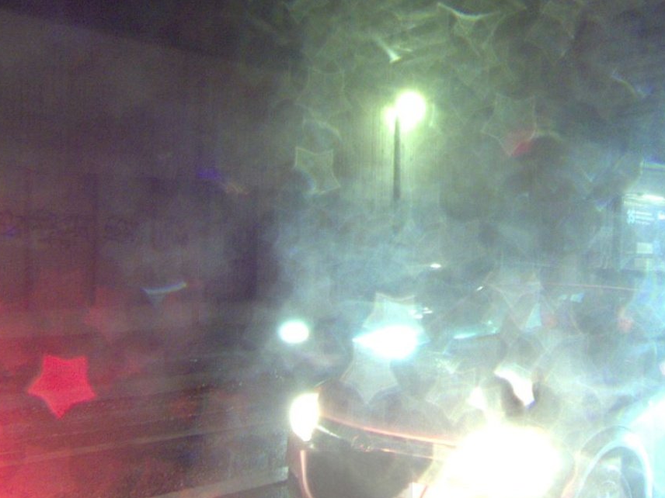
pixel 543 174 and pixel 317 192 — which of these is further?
pixel 543 174

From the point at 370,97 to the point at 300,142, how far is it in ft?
7.46

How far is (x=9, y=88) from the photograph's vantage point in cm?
1090

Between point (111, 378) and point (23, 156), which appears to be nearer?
point (111, 378)

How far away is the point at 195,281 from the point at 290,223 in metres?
2.35

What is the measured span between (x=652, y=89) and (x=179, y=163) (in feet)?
37.5

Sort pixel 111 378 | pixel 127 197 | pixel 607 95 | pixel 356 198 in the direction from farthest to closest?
1. pixel 607 95
2. pixel 356 198
3. pixel 127 197
4. pixel 111 378

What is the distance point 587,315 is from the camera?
5.49 m

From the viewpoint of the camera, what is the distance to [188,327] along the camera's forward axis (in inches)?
500

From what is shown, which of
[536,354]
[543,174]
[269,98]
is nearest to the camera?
[536,354]

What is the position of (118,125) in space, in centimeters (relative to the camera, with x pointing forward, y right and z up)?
(1211, -339, 189)

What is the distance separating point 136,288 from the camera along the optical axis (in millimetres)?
12333

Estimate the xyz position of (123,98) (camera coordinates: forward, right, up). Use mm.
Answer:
(12158, -3316, 2300)

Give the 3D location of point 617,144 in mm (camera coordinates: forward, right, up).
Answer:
(25839, 9362, 3307)

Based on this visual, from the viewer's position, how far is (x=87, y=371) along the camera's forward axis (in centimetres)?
867

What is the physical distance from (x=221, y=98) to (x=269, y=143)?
4.28ft

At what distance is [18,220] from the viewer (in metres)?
11.0

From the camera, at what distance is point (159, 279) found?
41.4ft

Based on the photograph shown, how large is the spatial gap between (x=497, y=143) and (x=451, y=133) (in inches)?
73.9

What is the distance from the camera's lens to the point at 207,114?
13254 millimetres

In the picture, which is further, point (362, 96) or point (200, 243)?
point (362, 96)

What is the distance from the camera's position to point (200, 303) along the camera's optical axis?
13.2 meters

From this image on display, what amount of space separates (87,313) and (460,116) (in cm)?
1022
